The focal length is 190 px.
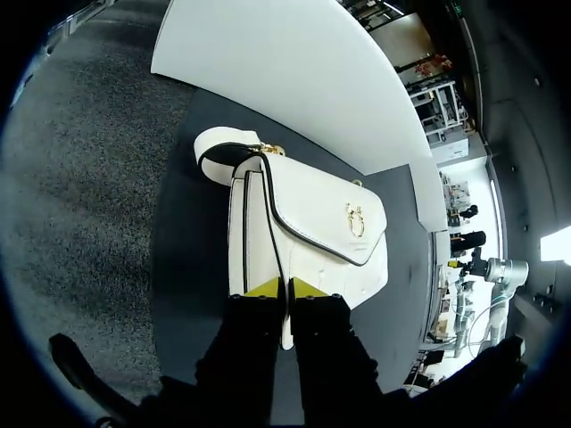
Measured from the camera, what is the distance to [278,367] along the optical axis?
0.162 metres

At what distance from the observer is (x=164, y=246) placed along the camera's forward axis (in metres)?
0.122

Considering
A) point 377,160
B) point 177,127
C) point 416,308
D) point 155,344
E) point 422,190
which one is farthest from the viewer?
point 422,190

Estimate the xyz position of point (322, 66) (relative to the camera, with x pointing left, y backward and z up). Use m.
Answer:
(-0.031, -0.118, 0.120)

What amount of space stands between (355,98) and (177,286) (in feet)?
0.746

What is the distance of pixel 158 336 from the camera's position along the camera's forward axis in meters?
0.100

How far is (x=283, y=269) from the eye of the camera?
0.376 ft

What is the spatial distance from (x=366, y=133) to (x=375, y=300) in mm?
313

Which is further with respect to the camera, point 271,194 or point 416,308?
point 416,308

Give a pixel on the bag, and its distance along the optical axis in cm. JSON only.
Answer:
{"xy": [312, 224], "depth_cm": 12.7}

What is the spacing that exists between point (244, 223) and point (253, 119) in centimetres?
13.9

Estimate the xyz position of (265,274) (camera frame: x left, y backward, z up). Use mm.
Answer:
(13, -118, -40)

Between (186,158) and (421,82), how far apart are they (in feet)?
10.845

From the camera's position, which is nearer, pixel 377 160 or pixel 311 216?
pixel 311 216

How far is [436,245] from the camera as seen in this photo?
1.354 m

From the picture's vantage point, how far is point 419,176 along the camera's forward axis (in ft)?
2.392

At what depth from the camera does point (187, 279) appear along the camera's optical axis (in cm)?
12.9

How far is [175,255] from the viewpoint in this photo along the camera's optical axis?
0.127m
